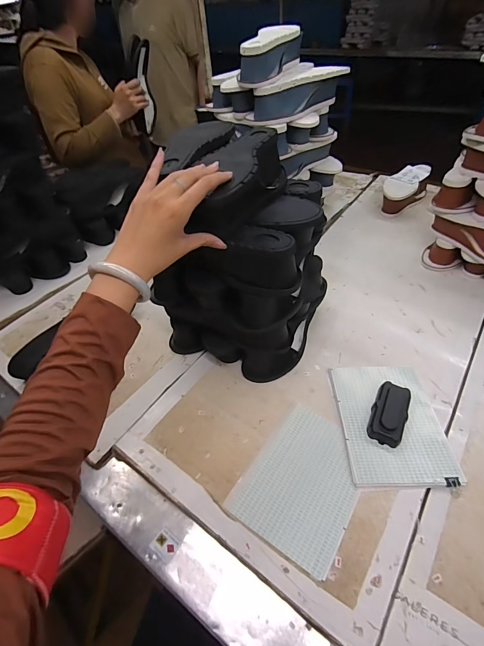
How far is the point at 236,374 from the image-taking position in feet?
2.047

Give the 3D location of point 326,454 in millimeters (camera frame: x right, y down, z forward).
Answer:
(132, 203, 514)

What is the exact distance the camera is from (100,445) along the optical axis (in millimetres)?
544

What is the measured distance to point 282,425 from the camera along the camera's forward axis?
550 mm

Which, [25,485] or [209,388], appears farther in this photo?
[209,388]

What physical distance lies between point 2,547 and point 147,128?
121.2 cm

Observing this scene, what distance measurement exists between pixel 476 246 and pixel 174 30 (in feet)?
5.372

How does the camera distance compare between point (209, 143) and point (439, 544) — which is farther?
point (209, 143)

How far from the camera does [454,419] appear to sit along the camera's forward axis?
0.546 meters

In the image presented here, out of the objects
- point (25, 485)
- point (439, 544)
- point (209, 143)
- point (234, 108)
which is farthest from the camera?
point (234, 108)

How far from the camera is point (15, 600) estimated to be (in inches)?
8.50

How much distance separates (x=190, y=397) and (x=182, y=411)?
0.030 meters

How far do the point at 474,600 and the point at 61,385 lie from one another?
1.714 ft

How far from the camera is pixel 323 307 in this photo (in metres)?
0.738

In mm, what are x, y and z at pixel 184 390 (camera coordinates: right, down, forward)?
(-104, 123, 606)

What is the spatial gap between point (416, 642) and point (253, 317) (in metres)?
0.426

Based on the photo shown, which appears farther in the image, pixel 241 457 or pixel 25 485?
pixel 241 457

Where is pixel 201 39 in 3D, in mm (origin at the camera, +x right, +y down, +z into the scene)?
(-142, -987, 1153)

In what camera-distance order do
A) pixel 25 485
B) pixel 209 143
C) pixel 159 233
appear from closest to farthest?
pixel 25 485 → pixel 159 233 → pixel 209 143

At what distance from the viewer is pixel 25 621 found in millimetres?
215

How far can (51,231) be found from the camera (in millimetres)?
828

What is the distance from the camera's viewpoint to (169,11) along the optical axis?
4.795 ft

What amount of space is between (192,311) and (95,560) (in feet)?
2.996
